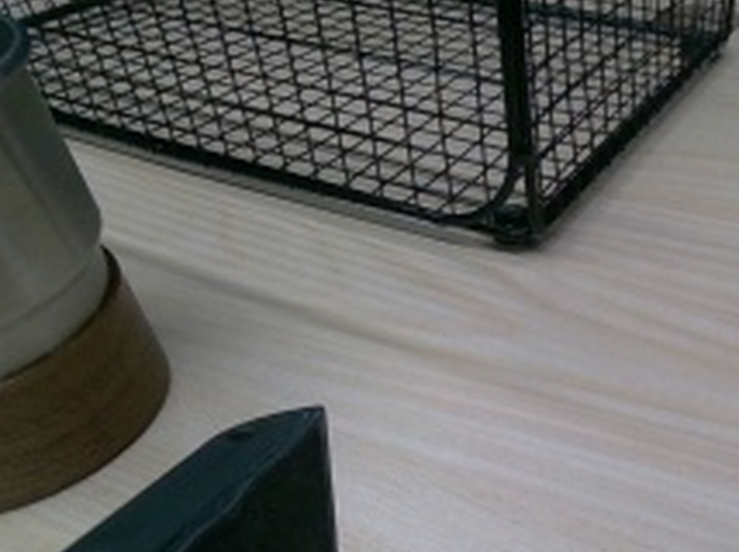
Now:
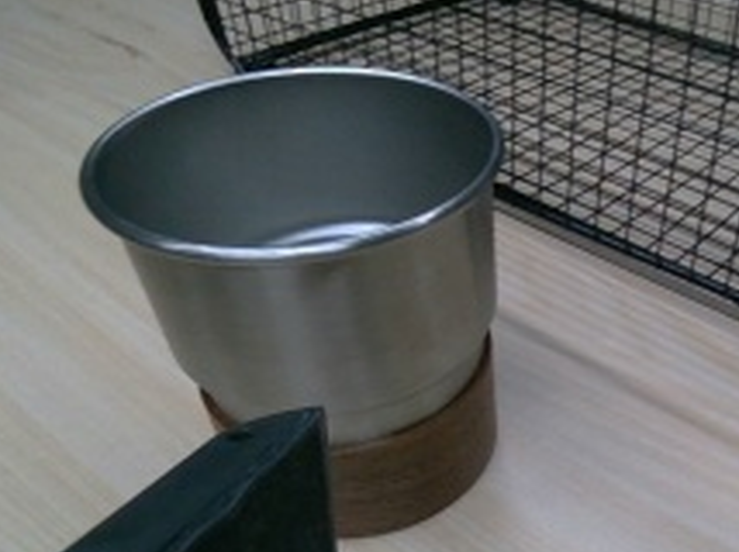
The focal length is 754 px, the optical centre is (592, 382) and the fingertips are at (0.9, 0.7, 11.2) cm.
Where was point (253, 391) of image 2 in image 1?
out of view
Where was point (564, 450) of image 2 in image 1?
[245, 390]
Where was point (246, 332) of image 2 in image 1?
out of view
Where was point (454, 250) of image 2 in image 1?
out of view
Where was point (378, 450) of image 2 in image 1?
out of view
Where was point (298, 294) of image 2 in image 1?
out of view
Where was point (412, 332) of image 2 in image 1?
out of view
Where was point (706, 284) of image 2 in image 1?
[402, 209]
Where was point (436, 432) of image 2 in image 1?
[46, 381]
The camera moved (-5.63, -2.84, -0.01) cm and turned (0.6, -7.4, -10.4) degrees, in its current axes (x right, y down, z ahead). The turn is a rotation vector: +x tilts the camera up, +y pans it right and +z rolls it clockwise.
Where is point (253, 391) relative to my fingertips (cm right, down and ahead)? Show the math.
Match in image 1: out of view, so can't triangulate
Estimated depth ≈ 14.6 cm
Right of the camera = (x - centre x) · depth / focal length = (253 - 592) · 14.6 / 754 = -6.6 cm
Down from the camera = (y - centre y) · depth / focal length = (391 - 382) · 14.6 / 754 = 0.2 cm
From the fingertips = (right, down, depth) - fingertips = (-6.6, 0.2, 14.6) - (0.9, 0.7, 11.2) = (-7.5, -0.5, 3.4) cm
Between the fingers? no
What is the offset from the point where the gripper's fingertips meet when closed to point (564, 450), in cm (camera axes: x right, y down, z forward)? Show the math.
Match in image 1: (245, 390)
Lens distortion: small
Corrected for the turn = (245, 390) rotated by (-0.6, 7.4, 10.4) degrees = (360, 346)
Disparity in x = 360 - 564 = -204 px
Pixels from centre = 360 - 592 = -232 px
Depth = (focal length · move right - pixels from centre · move ahead) / disparity = (754 · (-5.63) - (-232) · (-0.01)) / (-204) = (-4245.02 - 2.32) / (-204) = -4247.34 / (-204) = 20.8 cm
Right of the camera = (x - centre x) · depth / focal length = (564 - 592) · 20.8 / 754 = -0.8 cm
Down from the camera = (y - centre y) · depth / focal length = (450 - 382) · 20.8 / 754 = 1.9 cm
From the fingertips = (right, down, depth) - fingertips = (-0.8, 1.9, 20.8) - (0.9, 0.7, 11.2) = (-1.7, 1.2, 9.6) cm
Between the fingers? no
